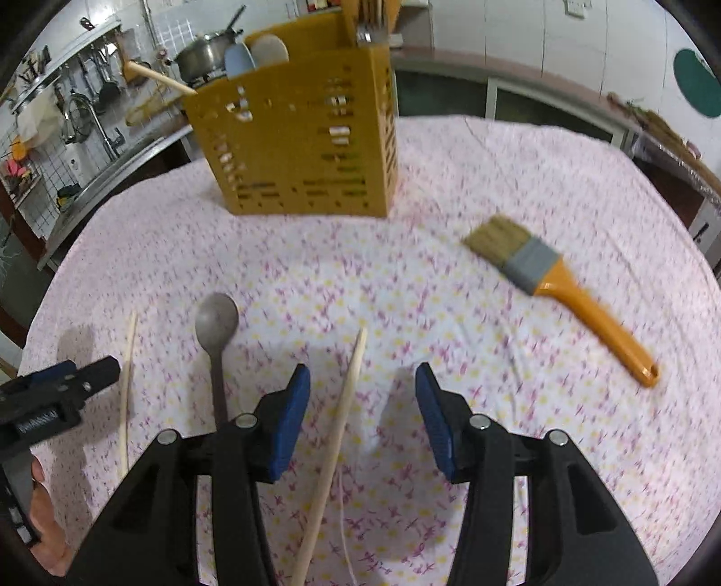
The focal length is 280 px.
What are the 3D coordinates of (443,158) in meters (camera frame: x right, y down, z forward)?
(0.084, -0.140, 0.251)

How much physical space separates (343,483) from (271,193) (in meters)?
0.212

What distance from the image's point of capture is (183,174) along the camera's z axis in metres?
0.339

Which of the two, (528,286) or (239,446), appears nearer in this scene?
(239,446)

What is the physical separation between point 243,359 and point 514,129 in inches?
16.46

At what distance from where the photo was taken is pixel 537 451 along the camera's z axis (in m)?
0.064

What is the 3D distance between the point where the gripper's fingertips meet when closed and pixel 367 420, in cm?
2.5

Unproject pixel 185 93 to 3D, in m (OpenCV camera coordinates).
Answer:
(-0.133, -0.153, 0.135)

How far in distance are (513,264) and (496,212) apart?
2.39 inches

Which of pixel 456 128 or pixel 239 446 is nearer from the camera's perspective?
pixel 239 446

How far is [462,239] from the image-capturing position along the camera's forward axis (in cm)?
18.5

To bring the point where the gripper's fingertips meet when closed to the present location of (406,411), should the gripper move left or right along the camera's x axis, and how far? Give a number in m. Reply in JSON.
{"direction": "right", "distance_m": 0.021}

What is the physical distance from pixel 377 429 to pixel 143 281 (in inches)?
9.76

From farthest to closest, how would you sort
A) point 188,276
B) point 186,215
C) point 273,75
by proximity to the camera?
point 186,215 → point 188,276 → point 273,75

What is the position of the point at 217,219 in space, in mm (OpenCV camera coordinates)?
(-142, -76, 241)

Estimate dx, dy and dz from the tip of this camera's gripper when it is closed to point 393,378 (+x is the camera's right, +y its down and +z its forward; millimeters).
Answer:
(15, 6, 8)

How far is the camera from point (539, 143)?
268mm

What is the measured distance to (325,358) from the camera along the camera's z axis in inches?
5.84

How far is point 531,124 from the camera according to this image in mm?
729

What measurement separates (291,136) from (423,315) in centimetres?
14.8

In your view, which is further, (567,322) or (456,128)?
(456,128)

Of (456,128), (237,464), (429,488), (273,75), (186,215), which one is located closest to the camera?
(237,464)

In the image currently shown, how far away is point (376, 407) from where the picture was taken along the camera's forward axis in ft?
0.426

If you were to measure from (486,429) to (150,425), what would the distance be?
19.3 cm

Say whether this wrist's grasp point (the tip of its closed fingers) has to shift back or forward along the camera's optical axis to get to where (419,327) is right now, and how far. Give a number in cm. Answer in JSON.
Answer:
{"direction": "forward", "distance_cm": 2.2}

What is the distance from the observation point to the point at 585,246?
0.165 metres

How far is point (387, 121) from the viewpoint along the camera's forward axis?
169 millimetres
